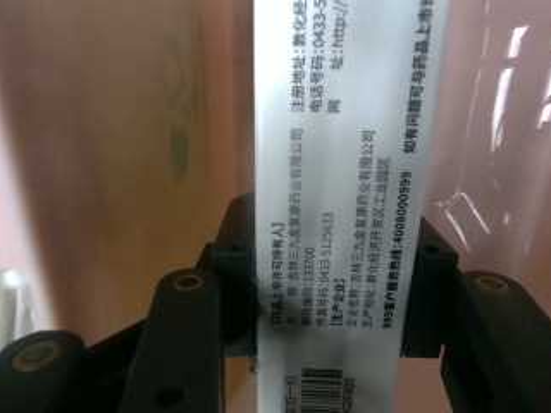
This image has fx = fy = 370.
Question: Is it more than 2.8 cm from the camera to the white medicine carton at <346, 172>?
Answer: yep

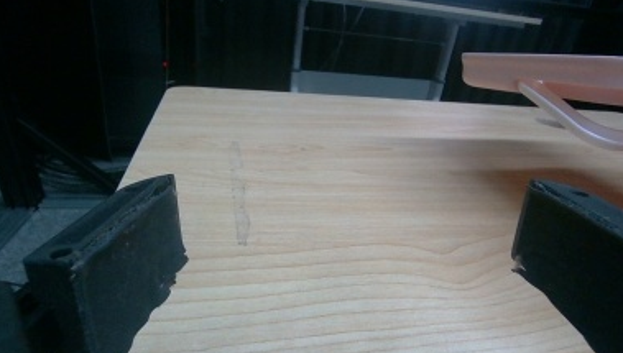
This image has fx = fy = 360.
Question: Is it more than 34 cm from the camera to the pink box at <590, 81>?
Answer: nope

